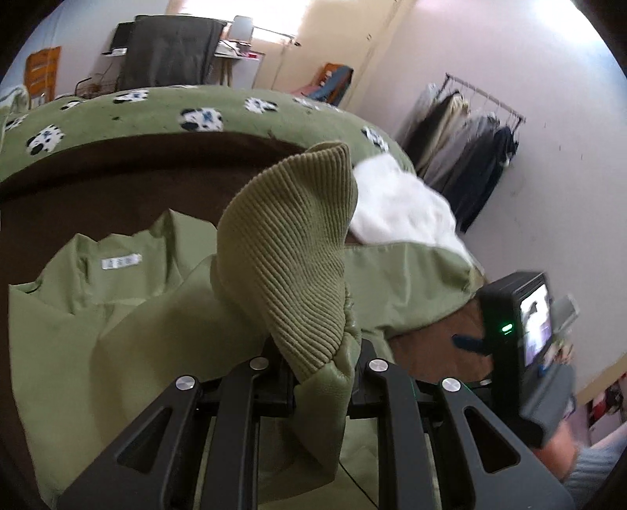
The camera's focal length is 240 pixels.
Need to know how much deeper the spot at (469, 112) is than the ribbed cuff at pixel (290, 258). No need to be exact. Answer: 0.93 m.
Depth of the spot at (460, 356) from the viewer? No need to be exact. Answer: 0.39 m.
Roughly how far is the ribbed cuff at pixel (290, 258) from the spot at (406, 140) in the actual scene? No need to be exact. Answer: 1.52 m.
So how far away from us is the spot at (406, 101) in this picture? No need to be exact. Answer: 1.59 m.
Give the depth of the spot at (473, 135) relative to the camera. No need to be exact. Answer: 0.96 m.
Depth estimate for the spot at (406, 140), please. No need to be exact. Answer: 1.27 m.
Which has the lower depth value, the spot at (137, 154) or the spot at (379, 136)? Answer: The spot at (137, 154).
Measure how far the spot at (473, 135) and the spot at (460, 356) are from each other. No need to be exact. Answer: 1.18 m.
